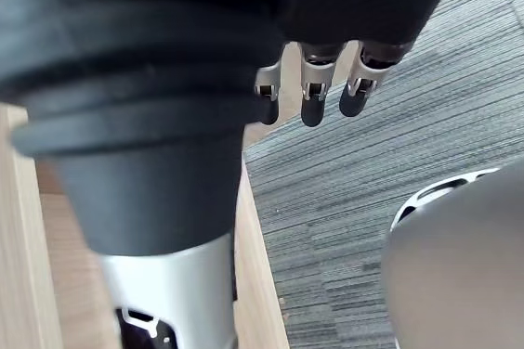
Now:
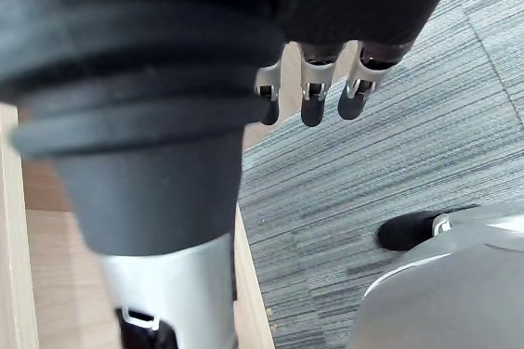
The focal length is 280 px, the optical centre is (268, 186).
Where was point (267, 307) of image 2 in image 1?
[280, 297]
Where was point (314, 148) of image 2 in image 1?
[333, 138]
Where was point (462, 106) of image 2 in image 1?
[498, 99]
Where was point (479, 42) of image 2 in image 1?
[522, 29]
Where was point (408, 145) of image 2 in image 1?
[435, 139]
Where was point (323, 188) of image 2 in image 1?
[342, 181]
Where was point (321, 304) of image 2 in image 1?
[335, 297]
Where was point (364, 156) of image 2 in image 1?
[387, 149]
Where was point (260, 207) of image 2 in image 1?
[275, 196]
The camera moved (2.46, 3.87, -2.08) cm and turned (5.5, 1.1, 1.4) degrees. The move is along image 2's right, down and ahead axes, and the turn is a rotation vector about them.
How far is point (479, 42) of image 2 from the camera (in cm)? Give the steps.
Match in image 1: (522, 29)
Lens distortion: too large to triangulate
Estimated depth ≈ 54.6 cm
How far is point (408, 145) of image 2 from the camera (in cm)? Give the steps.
Match in image 1: (435, 139)
Lens distortion: small
Without the rotation = (435, 139) rotated by (-5.5, -1.1, -1.4) degrees = (425, 163)
Parallax in y = 163 − 145 = 18 px
Pixels from centre = 163 − 186 = -23 px
Depth = (focal length × move down − pixels from centre × move ahead) / parallax = (280 × 3.87 − (-23) × (-2.08)) / 18 = (1083.6 − 47.84) / 18 = 1035.76 / 18 = 57.5 cm
